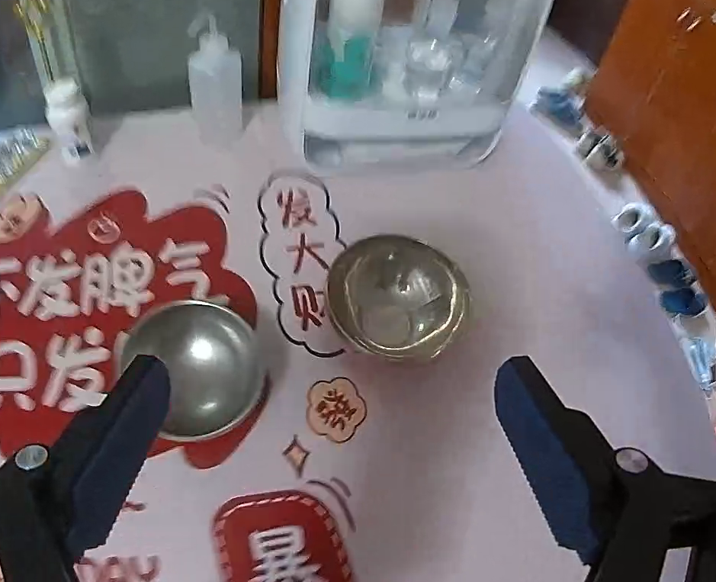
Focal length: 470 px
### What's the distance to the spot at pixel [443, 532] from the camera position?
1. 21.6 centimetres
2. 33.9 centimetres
2. 33.9 centimetres

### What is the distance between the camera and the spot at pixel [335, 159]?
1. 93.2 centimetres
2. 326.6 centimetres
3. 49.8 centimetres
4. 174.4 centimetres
3. 49.8 centimetres

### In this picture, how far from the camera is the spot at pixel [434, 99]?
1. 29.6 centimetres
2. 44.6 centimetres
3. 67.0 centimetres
2. 44.6 centimetres

